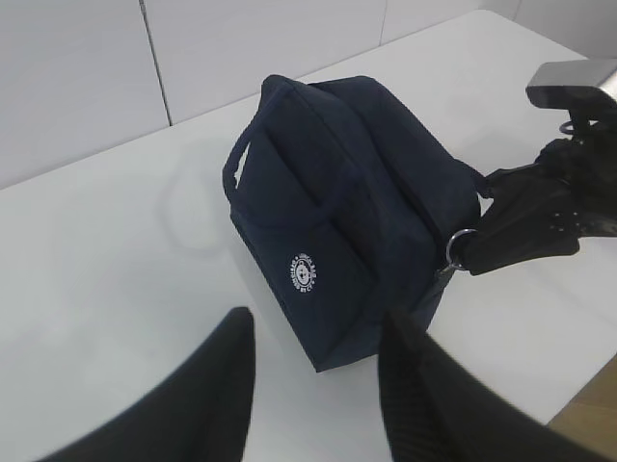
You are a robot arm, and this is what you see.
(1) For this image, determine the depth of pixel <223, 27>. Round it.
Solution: 63 centimeters
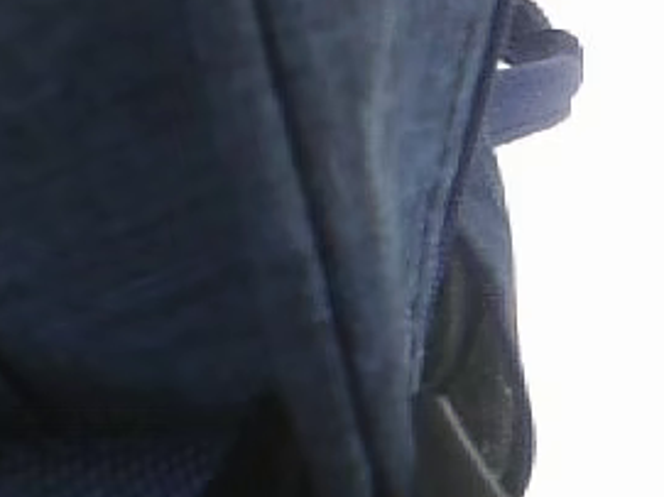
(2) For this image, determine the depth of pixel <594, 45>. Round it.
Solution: 31 centimeters
